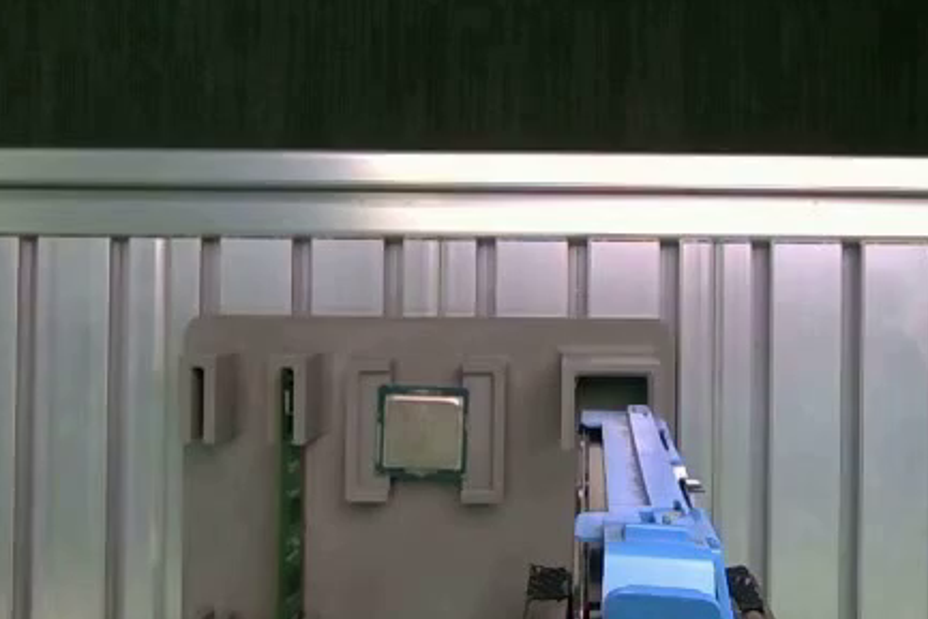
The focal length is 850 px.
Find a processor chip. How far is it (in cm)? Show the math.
Pixel: (423, 420)
Opposite edges: (378, 431), (466, 431)
Apparent size = 466 − 378 = 88 px
True size ≈ 3.6 cm
Distance from the camera = focal length × true size / apparent size = 850 × 3.6 / 88 = 34.8 cm
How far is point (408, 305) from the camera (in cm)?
36.4
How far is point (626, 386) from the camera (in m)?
0.341
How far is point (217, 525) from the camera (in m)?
0.354
